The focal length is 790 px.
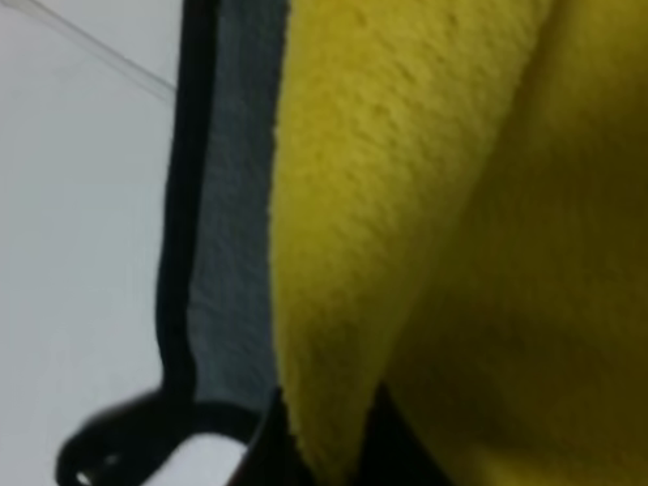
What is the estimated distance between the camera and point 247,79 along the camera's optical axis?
0.17m

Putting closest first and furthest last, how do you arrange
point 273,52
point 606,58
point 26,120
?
point 606,58 → point 273,52 → point 26,120

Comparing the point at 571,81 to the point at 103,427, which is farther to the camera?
the point at 103,427

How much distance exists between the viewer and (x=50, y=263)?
19.8 centimetres

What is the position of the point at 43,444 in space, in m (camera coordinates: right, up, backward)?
(-0.073, -0.053, -0.206)

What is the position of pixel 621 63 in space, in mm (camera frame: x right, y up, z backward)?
(49, 30, -134)

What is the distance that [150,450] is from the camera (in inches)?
7.74

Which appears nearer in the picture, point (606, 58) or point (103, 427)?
point (606, 58)

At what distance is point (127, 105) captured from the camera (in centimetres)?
18.4

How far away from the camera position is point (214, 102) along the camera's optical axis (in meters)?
0.18

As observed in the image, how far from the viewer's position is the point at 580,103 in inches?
5.34

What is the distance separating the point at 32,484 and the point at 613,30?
0.576 ft

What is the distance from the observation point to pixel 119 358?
19.5 centimetres

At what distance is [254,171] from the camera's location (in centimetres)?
17.5

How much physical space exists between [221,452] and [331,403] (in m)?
0.10

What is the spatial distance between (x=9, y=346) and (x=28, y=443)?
2.6 cm

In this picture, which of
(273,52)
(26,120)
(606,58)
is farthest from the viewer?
(26,120)

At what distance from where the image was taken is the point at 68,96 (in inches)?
7.42

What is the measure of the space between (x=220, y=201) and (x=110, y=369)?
0.05 metres

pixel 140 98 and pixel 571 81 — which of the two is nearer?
pixel 571 81

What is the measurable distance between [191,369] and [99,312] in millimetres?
28

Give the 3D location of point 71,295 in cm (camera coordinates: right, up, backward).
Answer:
(-6.3, -1.3, -19.7)
